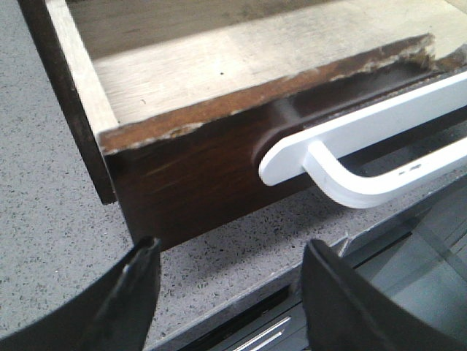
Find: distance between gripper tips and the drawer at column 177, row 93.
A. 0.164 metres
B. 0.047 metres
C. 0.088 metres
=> A
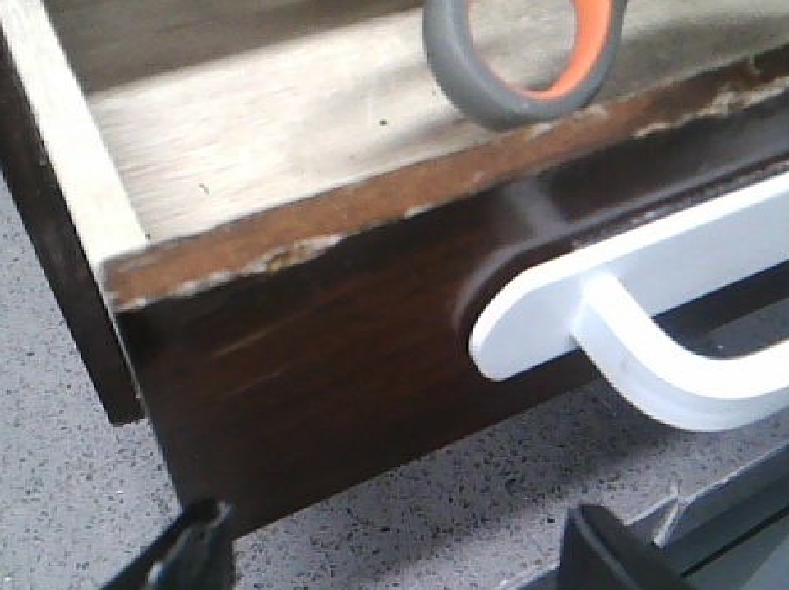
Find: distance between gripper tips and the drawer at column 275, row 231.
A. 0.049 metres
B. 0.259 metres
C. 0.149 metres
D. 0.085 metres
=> A
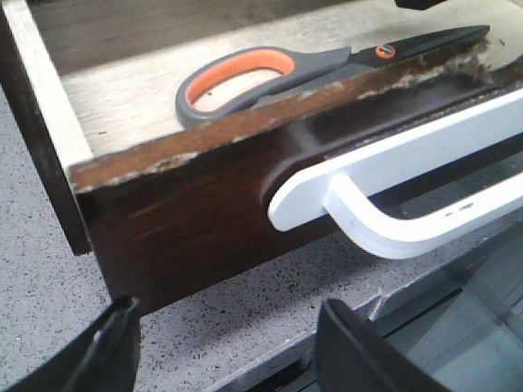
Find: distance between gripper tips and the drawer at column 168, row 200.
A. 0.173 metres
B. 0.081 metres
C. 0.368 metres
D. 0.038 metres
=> D
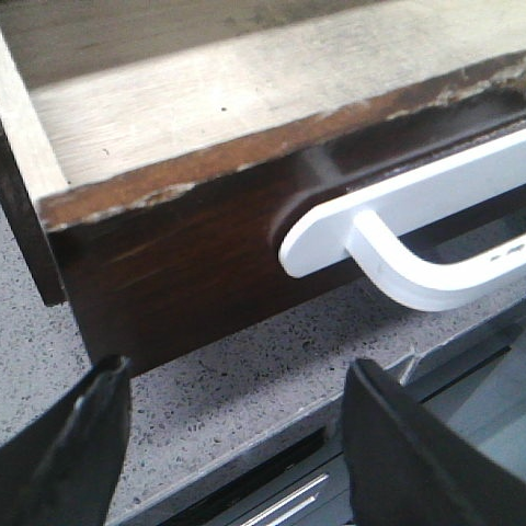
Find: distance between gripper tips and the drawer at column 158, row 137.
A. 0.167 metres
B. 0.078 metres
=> A
